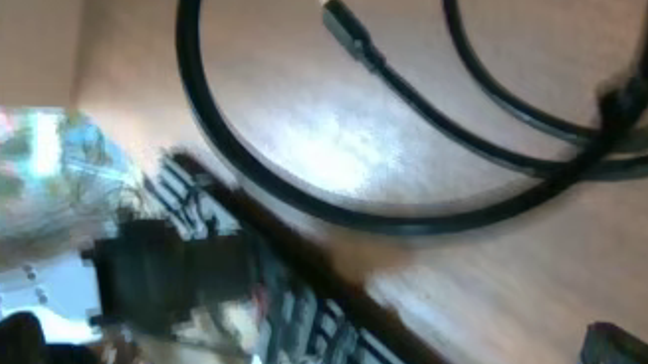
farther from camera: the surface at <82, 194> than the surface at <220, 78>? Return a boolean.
True
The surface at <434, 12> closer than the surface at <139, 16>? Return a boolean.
True
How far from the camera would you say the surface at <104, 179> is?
111.0 inches.
